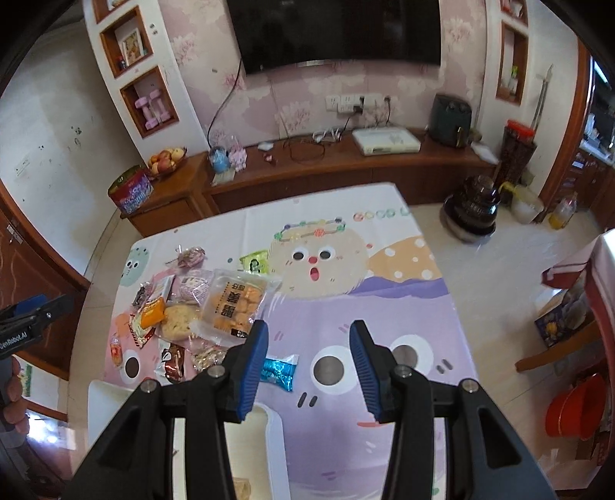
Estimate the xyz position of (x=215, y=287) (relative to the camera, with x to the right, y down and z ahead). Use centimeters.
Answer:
(-13.4, 3.3, 32.0)

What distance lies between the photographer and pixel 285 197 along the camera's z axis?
1191 millimetres

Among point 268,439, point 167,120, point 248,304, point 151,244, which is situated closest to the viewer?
point 268,439

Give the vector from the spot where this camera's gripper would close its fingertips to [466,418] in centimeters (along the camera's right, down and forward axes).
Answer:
(4.6, 0.9, -8.2)

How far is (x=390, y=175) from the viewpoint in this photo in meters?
1.102

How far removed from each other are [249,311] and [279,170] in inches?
37.13

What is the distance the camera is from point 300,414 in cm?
25.5

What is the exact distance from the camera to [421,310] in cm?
30.9

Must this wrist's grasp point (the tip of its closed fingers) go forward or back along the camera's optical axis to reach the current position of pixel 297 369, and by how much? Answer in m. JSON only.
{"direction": "forward", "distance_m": 0.162}

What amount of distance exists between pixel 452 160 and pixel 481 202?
272 millimetres

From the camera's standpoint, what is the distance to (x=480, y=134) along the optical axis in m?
1.063

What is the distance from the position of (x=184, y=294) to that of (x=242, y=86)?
4.000 ft

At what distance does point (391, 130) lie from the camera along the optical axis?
3.737 feet

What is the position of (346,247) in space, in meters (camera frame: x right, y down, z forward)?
(0.063, -0.029, 0.390)

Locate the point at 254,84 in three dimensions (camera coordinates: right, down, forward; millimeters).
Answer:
(-294, -983, 982)

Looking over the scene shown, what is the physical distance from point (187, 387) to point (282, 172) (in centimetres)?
111.8

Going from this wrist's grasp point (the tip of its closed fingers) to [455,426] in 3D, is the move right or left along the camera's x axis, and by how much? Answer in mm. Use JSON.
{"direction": "right", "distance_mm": 45}

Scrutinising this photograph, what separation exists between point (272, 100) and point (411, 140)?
79.8 cm

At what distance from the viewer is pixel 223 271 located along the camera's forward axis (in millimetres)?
339

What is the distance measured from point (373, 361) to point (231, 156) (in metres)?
1.326

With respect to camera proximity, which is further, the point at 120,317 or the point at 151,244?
the point at 151,244

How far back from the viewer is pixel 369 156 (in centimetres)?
106.0

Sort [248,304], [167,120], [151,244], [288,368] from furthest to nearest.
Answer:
[167,120] → [151,244] → [248,304] → [288,368]

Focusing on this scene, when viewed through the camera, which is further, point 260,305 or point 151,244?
point 151,244

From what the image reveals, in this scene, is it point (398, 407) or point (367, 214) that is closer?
point (398, 407)

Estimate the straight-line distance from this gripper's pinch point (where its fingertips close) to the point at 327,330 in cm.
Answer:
19.6

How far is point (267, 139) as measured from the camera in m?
1.288
